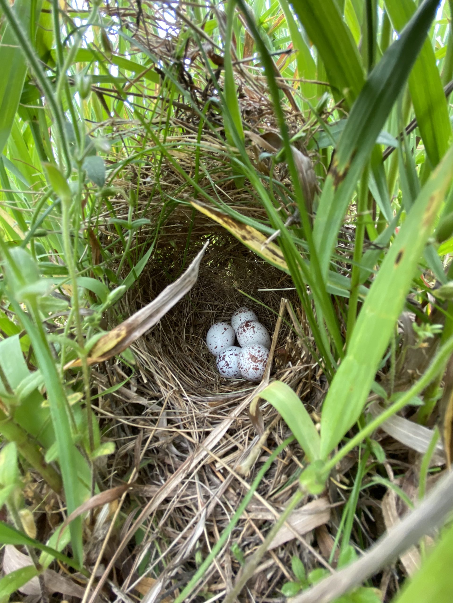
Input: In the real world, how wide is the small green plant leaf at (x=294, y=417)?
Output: 0.9 centimetres
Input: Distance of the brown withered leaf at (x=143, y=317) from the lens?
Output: 14.9 centimetres
